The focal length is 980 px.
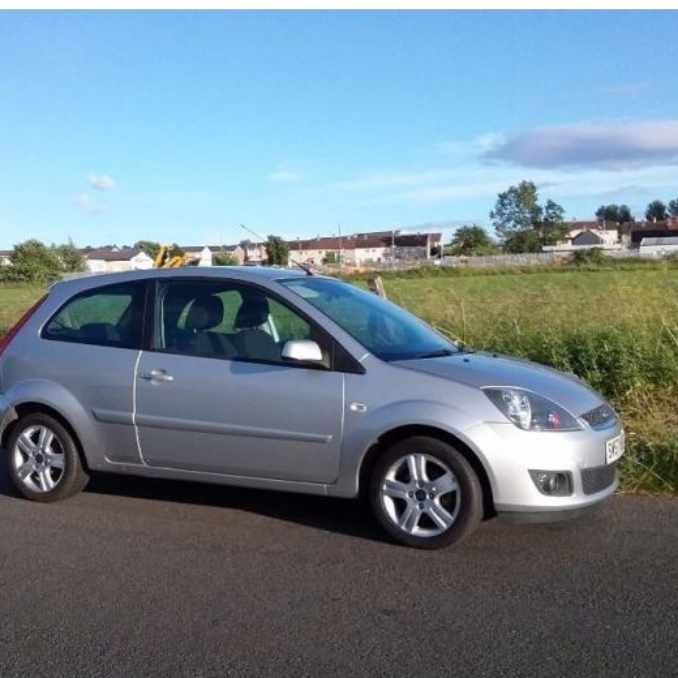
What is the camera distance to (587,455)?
5.59 meters

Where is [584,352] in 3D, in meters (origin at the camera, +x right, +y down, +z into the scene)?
(2.29, 0.13, 9.27)

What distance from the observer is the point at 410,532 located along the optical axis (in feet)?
18.3

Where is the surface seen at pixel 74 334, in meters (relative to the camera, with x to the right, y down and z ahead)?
(-1.86, -0.03, 6.80)

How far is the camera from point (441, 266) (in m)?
39.7

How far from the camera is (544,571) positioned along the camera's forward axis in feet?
17.0

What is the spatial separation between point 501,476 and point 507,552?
46cm

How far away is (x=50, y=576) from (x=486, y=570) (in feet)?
7.70

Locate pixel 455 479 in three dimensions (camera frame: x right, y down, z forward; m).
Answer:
(0.66, 0.79, 5.50)

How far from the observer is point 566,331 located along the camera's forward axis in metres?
9.86

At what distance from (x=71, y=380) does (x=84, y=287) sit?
72 centimetres

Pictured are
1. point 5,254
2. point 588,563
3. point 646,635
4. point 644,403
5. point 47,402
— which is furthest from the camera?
point 5,254

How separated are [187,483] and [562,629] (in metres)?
3.69

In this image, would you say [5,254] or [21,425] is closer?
[21,425]

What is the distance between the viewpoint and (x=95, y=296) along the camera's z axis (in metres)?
6.85

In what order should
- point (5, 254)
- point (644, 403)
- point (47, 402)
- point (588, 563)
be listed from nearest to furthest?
1. point (588, 563)
2. point (47, 402)
3. point (644, 403)
4. point (5, 254)

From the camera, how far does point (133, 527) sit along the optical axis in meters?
6.10

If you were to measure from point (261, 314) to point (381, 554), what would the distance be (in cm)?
177

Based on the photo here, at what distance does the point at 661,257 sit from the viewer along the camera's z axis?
58.4 ft

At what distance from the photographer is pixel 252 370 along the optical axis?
610cm

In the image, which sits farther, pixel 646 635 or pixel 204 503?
pixel 204 503

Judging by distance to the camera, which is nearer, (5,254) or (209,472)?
(209,472)

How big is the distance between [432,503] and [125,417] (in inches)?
85.2
